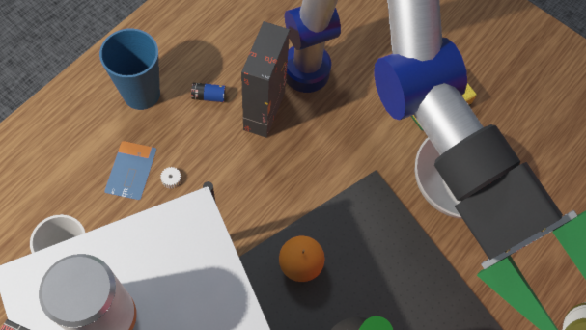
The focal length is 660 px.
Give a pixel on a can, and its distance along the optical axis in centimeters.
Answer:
(88, 301), 57.2 centimeters

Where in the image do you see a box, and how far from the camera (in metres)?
[265,78], 0.866 metres

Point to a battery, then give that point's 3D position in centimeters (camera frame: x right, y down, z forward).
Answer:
(208, 92), at (-12.9, -11.0, 101.4)

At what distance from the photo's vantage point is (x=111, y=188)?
965 mm

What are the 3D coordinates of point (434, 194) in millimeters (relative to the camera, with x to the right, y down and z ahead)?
(211, 44, 983)

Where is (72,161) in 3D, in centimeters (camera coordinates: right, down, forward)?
(-32.4, -0.5, 98.0)

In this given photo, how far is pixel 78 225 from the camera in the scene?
83.9cm

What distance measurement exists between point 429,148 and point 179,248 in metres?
0.438

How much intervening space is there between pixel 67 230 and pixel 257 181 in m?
0.275

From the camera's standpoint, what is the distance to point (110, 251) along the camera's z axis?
71.6cm

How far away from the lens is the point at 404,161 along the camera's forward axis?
1009 millimetres

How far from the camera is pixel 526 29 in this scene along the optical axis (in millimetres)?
1125

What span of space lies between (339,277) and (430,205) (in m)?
0.179

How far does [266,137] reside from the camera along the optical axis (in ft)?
3.320

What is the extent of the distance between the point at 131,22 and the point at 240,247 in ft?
1.386

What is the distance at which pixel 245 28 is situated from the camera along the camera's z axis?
1.095 m

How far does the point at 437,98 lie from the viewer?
57.1 cm
